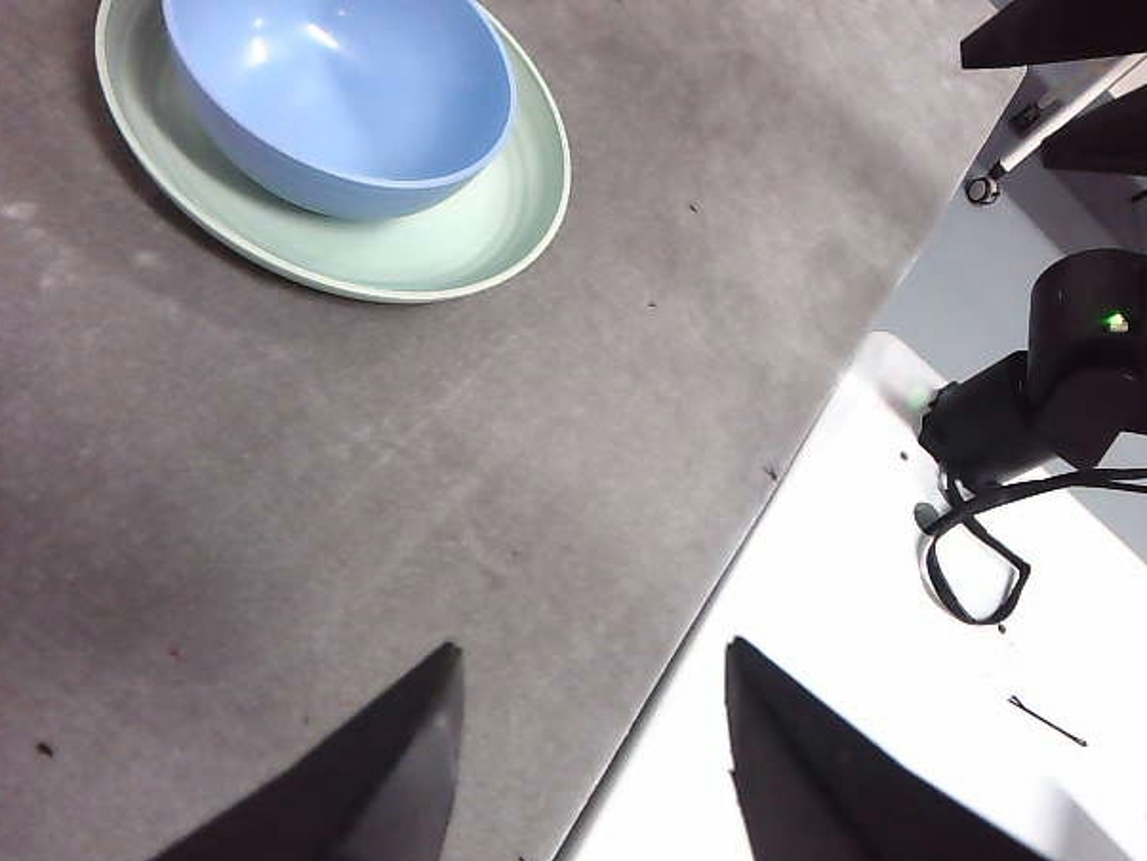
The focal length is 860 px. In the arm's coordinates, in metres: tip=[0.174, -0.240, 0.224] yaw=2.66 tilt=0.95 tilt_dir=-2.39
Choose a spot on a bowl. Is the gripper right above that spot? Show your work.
Bowl: pixel (340, 98)
Where the gripper would land: (344, 833)
Gap right in the picture ≈ -0.048 m
Gap up in the picture ≈ 0.305 m
Picture right, in the arm's axes = (cos(yaw), sin(yaw)) = (cos(2.66), sin(2.66)) = (-0.886, 0.463)
Picture up, in the arm's axes = (-sin(yaw), cos(yaw)) = (-0.463, -0.886)
Move = gap right * picture right + gap up * picture up = -0.048 * (-0.886, 0.463) + 0.305 * (-0.463, -0.886) = (-0.099, -0.292) m
Target = tip + move = (0.174, -0.240) + (-0.099, -0.292) = (0.075, -0.532) m
Distance to move = sqrt((-0.099)^2 + (-0.292)^2) = 0.308 m
Lined up (within 0.02 m)? 0.308 >= 0.02, so no
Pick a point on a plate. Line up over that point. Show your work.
Plate: pixel (460, 237)
Where the gripper would land: (344, 833)
Gap right in the picture ≈ 0.015 m
Gap up in the picture ≈ 0.254 m
Picture right, in the arm's axes = (cos(yaw), sin(yaw)) = (cos(2.66), sin(2.66)) = (-0.886, 0.463)
Picture up, in the arm's axes = (-sin(yaw), cos(yaw)) = (-0.463, -0.886)
Move = gap right * picture right + gap up * picture up = 0.015 * (-0.886, 0.463) + 0.254 * (-0.463, -0.886) = (-0.131, -0.218) m
Target = tip + move = (0.174, -0.240) + (-0.131, -0.218) = (0.043, -0.458) m
Distance to move = sqrt((-0.131)^2 + (-0.218)^2) = 0.254 m
Lined up already (within 0.02 m)? 0.254 >= 0.02, so no
